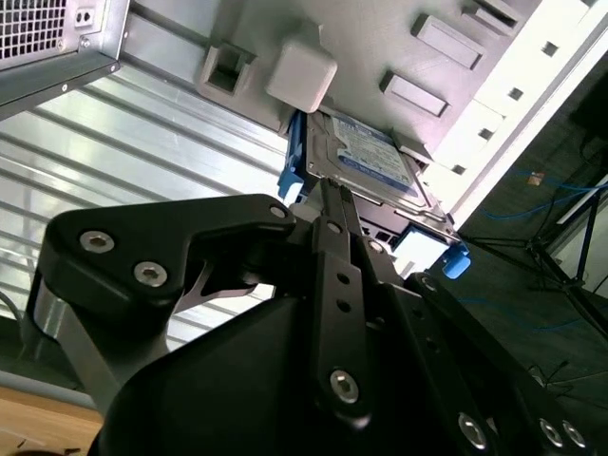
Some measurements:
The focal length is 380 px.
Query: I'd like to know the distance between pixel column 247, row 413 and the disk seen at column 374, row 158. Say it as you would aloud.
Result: Twenty-two centimetres
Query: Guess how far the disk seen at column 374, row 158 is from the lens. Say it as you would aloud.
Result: Twenty-six centimetres
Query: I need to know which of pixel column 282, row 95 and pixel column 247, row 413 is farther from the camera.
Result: Pixel column 282, row 95
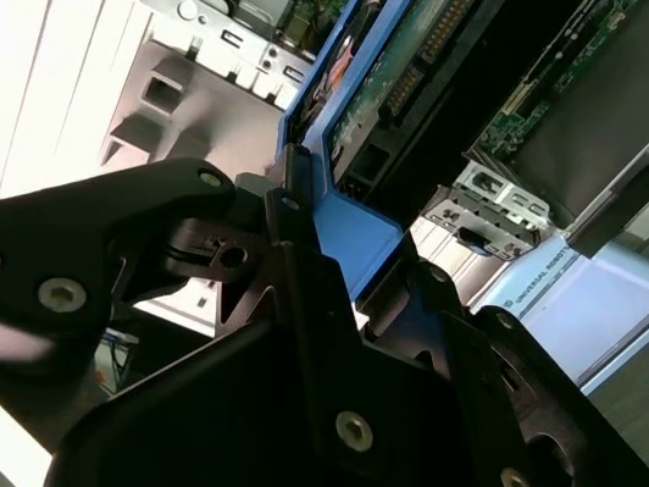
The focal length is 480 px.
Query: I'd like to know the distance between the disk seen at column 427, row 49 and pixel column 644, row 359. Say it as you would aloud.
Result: Two hundred eighteen centimetres
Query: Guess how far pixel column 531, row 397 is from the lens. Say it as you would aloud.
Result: Eleven centimetres
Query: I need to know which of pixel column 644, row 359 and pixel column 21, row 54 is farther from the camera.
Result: Pixel column 644, row 359
